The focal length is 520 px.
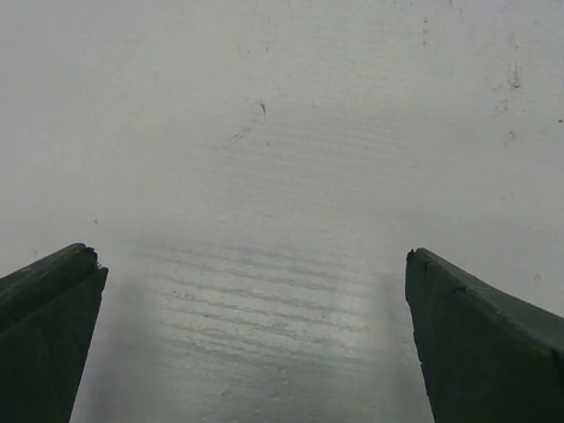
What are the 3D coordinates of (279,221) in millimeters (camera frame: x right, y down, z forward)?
(-1, 4, 185)

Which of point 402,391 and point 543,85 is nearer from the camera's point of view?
point 402,391

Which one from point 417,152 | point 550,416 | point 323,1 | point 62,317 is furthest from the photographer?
point 323,1

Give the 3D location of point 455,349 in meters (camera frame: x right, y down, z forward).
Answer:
(0.036, 0.028, 0.108)

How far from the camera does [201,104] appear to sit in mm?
200

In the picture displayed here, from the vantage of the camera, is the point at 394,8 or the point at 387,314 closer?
the point at 387,314

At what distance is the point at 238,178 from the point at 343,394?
0.271ft

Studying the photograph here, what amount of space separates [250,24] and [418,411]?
158 mm

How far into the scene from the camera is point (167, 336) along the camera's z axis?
0.173 m

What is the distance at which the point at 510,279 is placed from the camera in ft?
0.584

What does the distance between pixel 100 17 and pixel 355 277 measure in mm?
150

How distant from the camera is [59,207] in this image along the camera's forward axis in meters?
0.188

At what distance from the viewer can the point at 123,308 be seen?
0.579 ft

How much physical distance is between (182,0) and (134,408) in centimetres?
16.0

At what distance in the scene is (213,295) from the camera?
6.98 inches

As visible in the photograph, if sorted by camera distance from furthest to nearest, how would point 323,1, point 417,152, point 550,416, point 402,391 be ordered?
point 323,1, point 417,152, point 402,391, point 550,416

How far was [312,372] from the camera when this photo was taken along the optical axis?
0.170 meters

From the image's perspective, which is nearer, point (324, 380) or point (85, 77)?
point (324, 380)

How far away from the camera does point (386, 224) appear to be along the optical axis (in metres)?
0.184

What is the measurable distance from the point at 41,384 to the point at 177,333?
0.214ft

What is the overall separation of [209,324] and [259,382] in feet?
0.083

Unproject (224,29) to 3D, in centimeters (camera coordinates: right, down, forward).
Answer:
(-2.4, -7.5, 21.0)

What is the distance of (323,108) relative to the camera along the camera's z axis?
0.199 meters
